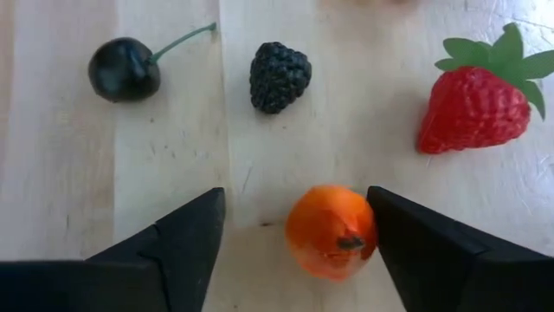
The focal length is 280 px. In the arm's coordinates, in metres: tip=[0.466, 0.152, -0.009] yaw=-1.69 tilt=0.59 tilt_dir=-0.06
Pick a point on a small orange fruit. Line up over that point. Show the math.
Small orange fruit: pixel (331, 233)
Going straight down, the gripper lands at: (302, 202)
Error right in the image ≈ 0.006 m
Error up in the image ≈ -0.010 m
Image right, in the arm's axes = (cos(yaw), sin(yaw)) = (cos(-1.69), sin(-1.69)) = (-0.119, -0.993)
Image up, in the arm's axes = (-sin(yaw), cos(yaw)) = (0.993, -0.119)
Move = error right × image right + error up × image up = 0.006 × (-0.119, -0.993) + (-0.010) × (0.993, -0.119) = (-0.011, -0.005) m
New position = tip + move = (0.466, 0.152) + (-0.011, -0.005) = (0.455, 0.147) m
Length of the move = √((-0.011)² + (-0.005)²) = 0.012 m
Lined up before the move (within 0.02 m)? 0.012 < 0.02, so yes
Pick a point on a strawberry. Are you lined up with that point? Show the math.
Strawberry: pixel (472, 106)
Going straight down, the gripper lands at: (302, 202)
Error right in the image ≈ 0.056 m
Error up in the image ≈ 0.030 m
Image right, in the arm's axes = (cos(yaw), sin(yaw)) = (cos(-1.69), sin(-1.69)) = (-0.119, -0.993)
Image up, in the arm's axes = (-sin(yaw), cos(yaw)) = (0.993, -0.119)
Move = error right × image right + error up × image up = 0.056 × (-0.119, -0.993) + 0.030 × (0.993, -0.119) = (0.023, -0.059) m
New position = tip + move = (0.466, 0.152) + (0.023, -0.059) = (0.489, 0.093) m
Length of the move = √(0.023² + (-0.059)²) = 0.063 m
Lined up (within 0.02 m)? 0.063 ≥ 0.02, so no
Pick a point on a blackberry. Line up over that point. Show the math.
Blackberry: pixel (280, 77)
Going straight down, the gripper lands at: (302, 202)
Error right in the image ≈ -0.008 m
Error up in the image ≈ 0.043 m
Image right, in the arm's axes = (cos(yaw), sin(yaw)) = (cos(-1.69), sin(-1.69)) = (-0.119, -0.993)
Image up, in the arm's axes = (-sin(yaw), cos(yaw)) = (0.993, -0.119)
Move = error right × image right + error up × image up = -0.008 × (-0.119, -0.993) + 0.043 × (0.993, -0.119) = (0.044, 0.003) m
New position = tip + move = (0.466, 0.152) + (0.044, 0.003) = (0.510, 0.155) m
Length of the move = √(0.044² + 0.003²) = 0.044 m
Lined up before the move (within 0.02 m)? 0.044 ≥ 0.02, so no
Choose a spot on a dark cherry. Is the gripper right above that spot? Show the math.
Dark cherry: pixel (124, 70)
Going straight down, the gripper lands at: (302, 202)
Error right in the image ≈ -0.063 m
Error up in the image ≈ 0.043 m
Image right, in the arm's axes = (cos(yaw), sin(yaw)) = (cos(-1.69), sin(-1.69)) = (-0.119, -0.993)
Image up, in the arm's axes = (-sin(yaw), cos(yaw)) = (0.993, -0.119)
Move = error right × image right + error up × image up = -0.063 × (-0.119, -0.993) + 0.043 × (0.993, -0.119) = (0.050, 0.057) m
New position = tip + move = (0.466, 0.152) + (0.050, 0.057) = (0.516, 0.209) m
Length of the move = √(0.050² + 0.057²) = 0.076 m
Lined up (within 0.02 m)? 0.076 ≥ 0.02, so no
